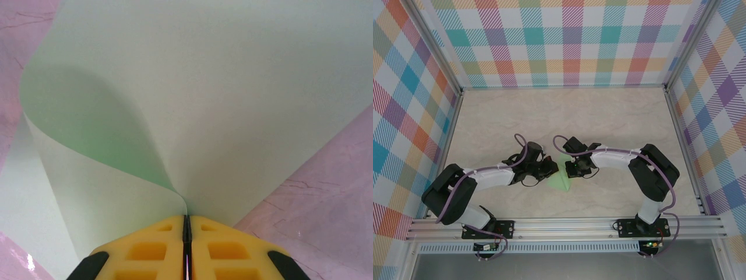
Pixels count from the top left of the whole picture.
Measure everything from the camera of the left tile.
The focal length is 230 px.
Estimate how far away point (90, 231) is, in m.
0.11
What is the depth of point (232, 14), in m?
0.07
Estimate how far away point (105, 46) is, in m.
0.08
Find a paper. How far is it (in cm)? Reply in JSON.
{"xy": [233, 88], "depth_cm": 7.3}
